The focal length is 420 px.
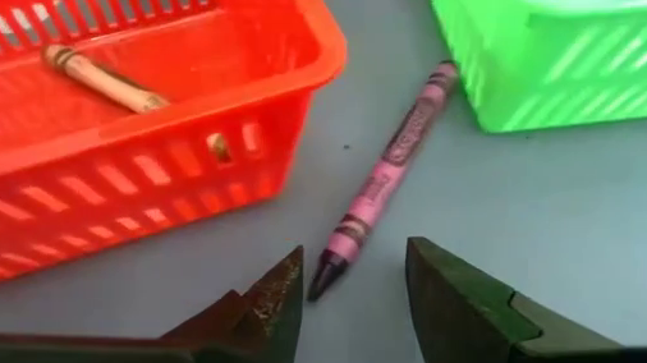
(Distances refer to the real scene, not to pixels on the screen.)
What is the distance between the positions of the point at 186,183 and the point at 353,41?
92 mm

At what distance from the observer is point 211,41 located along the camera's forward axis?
151 mm

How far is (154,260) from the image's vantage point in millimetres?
111

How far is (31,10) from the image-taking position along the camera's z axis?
0.454 ft

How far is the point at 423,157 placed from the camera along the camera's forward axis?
0.128 meters

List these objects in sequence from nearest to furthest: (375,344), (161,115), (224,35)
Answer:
(161,115) → (375,344) → (224,35)

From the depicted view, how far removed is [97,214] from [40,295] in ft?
0.130

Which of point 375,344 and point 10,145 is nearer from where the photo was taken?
point 375,344

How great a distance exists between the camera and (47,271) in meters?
0.109

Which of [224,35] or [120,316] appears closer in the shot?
[120,316]

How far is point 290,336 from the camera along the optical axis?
83 millimetres

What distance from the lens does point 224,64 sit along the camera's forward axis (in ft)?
0.477

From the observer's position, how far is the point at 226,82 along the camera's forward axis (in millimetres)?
141

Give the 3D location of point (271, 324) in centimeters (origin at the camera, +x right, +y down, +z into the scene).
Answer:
(-0.8, 2.2, 6.4)

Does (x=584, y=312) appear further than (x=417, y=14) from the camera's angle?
No

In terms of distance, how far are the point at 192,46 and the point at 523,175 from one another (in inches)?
4.73

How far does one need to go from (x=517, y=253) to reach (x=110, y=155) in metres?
0.102

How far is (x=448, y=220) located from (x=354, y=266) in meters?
0.030

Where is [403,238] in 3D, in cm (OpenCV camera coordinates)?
(2.2, 1.6, 11.5)

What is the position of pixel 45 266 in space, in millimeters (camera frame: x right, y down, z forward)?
(-74, 23, 106)

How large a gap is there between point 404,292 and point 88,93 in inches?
4.79

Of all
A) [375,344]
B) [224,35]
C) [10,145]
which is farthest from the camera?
[224,35]

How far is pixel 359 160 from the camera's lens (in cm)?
12.8
